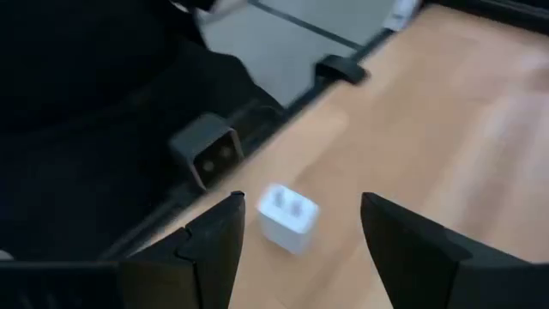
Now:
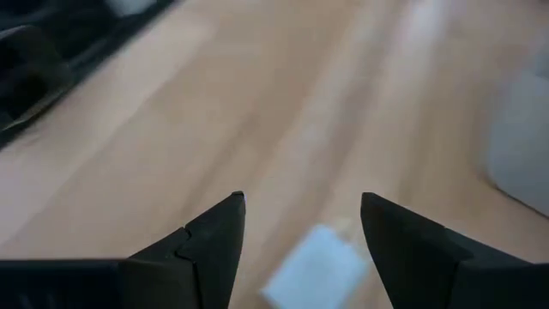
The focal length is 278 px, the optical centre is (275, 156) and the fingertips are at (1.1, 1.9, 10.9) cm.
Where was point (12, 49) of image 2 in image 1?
[218, 144]
